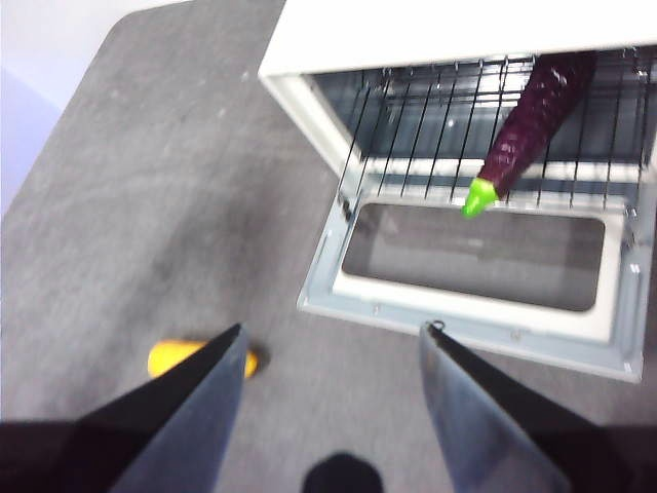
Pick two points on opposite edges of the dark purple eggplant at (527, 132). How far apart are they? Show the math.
Actual size ≈ 3.7 cm
Edge pixels: (504, 120), (547, 143)
Size in pixels = sqrt((547 - 504)^2 + (143 - 120)^2) = 49 px
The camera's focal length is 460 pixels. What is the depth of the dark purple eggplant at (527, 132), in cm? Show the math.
Depth = focal length * actual size / size in pixels = 460 * 3.7 / 49 = 34.7 cm
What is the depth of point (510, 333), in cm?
36.4
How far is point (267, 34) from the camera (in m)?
0.713
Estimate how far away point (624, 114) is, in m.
0.406
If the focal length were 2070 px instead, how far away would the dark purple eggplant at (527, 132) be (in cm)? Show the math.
Depth = focal length * actual size / size in pixels = 2070 * 3.7 / 49 = 156.3 cm
